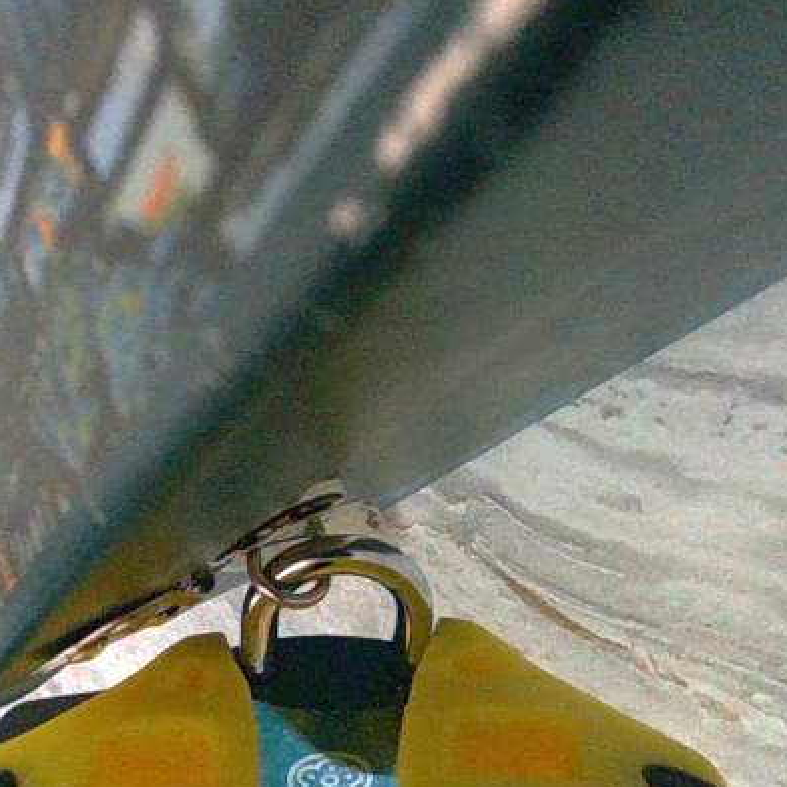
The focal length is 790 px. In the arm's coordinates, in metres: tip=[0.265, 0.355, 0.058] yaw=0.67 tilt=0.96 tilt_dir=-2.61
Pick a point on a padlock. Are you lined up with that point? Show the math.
Padlock: pixel (334, 769)
Going straight down, the gripper lands at: (326, 679)
Error right in the image: about 0.004 m
Error up in the image: about -0.010 m
Image right, in the arm's axes = (cos(yaw), sin(yaw)) = (cos(0.67), sin(0.67)) = (0.784, 0.621)
Image up, in the arm's axes = (-sin(yaw), cos(yaw)) = (-0.621, 0.784)
Move = error right * image right + error up * image up = 0.004 * (0.784, 0.621) + (-0.010) * (-0.621, 0.784) = (0.009, -0.005) m
Goal = tip + move = (0.265, 0.355) + (0.009, -0.005) = (0.274, 0.350) m
Distance to move = sqrt(0.009^2 + (-0.005)^2) = 0.010 m
Lined up (within 0.02 m)? 0.010 < 0.02, so yes
